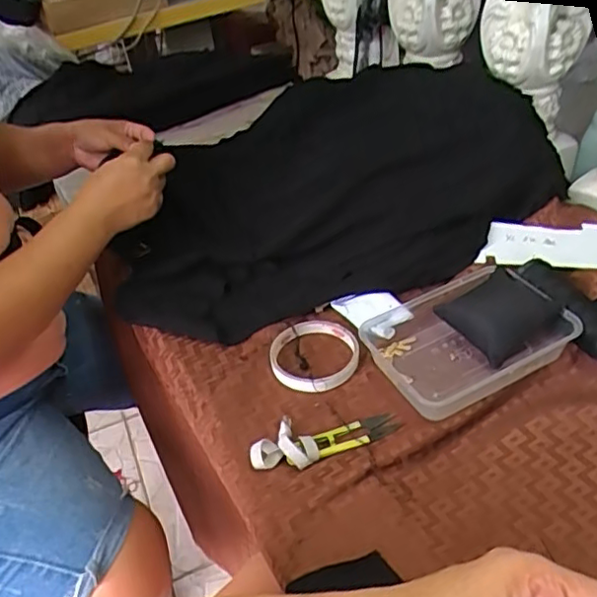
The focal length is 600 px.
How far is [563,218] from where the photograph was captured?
704 millimetres

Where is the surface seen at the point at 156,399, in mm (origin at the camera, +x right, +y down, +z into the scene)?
(-195, 138, 825)

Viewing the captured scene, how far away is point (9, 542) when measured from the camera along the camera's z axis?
0.619 m

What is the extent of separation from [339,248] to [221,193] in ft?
0.577

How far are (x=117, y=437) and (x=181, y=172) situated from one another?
86.1cm

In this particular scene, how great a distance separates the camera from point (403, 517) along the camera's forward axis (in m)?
0.459

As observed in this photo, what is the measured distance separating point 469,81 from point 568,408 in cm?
51.8

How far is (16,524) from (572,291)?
60.7 centimetres

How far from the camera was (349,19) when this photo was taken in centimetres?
112.0

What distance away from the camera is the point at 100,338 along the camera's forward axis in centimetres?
85.2

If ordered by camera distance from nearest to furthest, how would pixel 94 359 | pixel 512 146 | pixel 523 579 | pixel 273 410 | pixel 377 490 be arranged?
1. pixel 523 579
2. pixel 377 490
3. pixel 273 410
4. pixel 512 146
5. pixel 94 359

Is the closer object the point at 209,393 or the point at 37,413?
the point at 209,393

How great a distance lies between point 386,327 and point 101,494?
1.223ft

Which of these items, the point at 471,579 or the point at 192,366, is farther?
the point at 192,366

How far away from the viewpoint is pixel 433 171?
69.1 cm

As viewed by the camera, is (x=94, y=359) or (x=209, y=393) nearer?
(x=209, y=393)

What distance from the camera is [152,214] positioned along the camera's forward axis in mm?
674

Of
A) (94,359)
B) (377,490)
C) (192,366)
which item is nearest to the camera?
(377,490)

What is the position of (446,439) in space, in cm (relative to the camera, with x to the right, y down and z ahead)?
(12.5, 11.9, 50.8)

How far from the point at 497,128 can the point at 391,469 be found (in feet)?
1.493

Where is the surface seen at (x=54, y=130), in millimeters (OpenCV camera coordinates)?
(-306, -211, 756)

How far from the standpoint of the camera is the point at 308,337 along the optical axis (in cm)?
60.2

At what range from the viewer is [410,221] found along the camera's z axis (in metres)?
0.666
